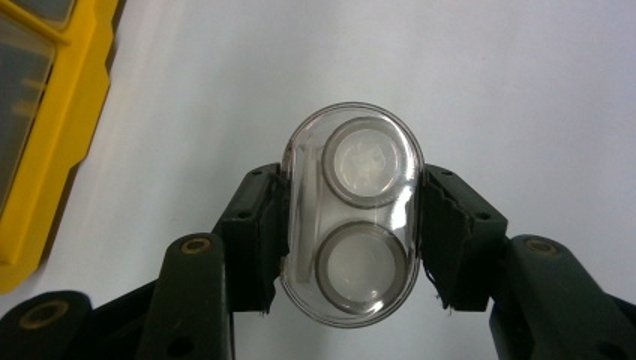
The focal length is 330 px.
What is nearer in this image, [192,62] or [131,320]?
[131,320]

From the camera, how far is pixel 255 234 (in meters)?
0.070

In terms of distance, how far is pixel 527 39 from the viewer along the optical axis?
0.185 m

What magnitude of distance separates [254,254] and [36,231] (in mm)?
172

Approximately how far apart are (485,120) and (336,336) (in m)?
0.144

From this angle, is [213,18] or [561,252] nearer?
[561,252]

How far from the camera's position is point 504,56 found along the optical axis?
18.5cm

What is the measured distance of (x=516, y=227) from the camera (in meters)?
0.175

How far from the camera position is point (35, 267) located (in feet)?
0.584

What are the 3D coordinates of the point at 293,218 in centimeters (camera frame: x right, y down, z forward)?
(-0.6, 1.0, 8.5)

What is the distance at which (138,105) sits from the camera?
0.643 ft

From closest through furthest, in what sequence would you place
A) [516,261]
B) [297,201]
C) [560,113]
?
[516,261] < [297,201] < [560,113]

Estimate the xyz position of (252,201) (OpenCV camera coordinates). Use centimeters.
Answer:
(-1.5, 0.5, 7.7)

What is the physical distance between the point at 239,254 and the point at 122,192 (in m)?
0.154

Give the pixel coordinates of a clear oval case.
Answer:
(353,225)

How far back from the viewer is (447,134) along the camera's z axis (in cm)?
18.2

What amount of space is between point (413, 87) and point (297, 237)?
0.449ft

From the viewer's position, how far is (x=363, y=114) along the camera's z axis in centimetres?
8.9
